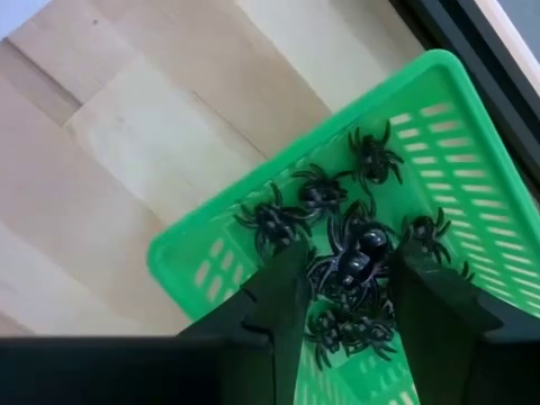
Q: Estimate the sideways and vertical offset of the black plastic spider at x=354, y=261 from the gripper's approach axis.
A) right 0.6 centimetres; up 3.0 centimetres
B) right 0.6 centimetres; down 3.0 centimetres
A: B) right 0.6 centimetres; down 3.0 centimetres
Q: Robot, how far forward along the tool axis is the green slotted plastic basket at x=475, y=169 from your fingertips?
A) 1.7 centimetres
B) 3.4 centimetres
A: B) 3.4 centimetres
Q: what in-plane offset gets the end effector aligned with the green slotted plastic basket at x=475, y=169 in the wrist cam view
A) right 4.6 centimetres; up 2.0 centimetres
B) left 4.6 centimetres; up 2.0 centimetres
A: A) right 4.6 centimetres; up 2.0 centimetres
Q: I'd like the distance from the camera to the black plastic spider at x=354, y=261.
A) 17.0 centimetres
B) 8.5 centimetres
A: A) 17.0 centimetres
